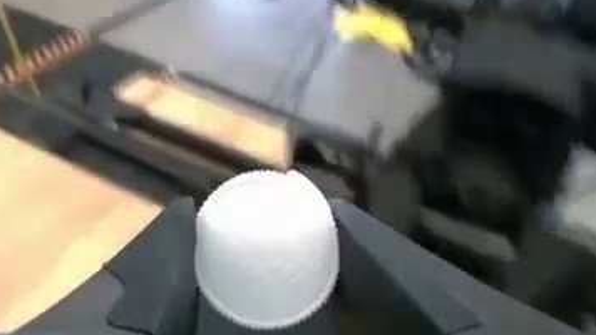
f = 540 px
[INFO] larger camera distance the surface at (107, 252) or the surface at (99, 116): The surface at (99, 116).
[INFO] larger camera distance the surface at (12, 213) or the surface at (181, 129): The surface at (181, 129).
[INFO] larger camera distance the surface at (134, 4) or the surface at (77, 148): The surface at (134, 4).
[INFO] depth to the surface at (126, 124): 62.1 centimetres.
